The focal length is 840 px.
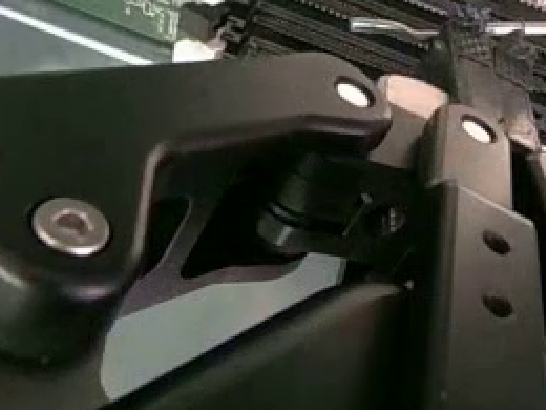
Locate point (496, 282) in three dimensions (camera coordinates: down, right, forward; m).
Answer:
(0.008, 0.023, 0.084)

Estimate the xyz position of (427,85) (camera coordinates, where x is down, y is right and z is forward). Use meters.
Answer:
(-0.020, 0.025, 0.134)

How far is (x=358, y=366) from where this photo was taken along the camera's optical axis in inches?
3.07

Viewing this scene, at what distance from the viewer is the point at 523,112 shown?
13.6 centimetres

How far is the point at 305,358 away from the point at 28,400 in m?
0.02

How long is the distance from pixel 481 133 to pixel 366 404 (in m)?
0.06

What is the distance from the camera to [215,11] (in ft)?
0.59

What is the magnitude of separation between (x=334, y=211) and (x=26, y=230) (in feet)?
0.16

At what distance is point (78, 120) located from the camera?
0.283ft

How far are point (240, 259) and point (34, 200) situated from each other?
0.04 m

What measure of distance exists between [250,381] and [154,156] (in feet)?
0.09

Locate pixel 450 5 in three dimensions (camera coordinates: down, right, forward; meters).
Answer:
(-0.043, 0.038, 0.175)

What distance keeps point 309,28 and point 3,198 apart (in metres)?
0.13

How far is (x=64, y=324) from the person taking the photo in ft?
0.24

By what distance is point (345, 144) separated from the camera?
10.7 centimetres

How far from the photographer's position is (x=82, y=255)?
0.241 ft

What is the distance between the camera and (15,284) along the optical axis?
0.07 m

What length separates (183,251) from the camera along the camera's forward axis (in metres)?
0.10
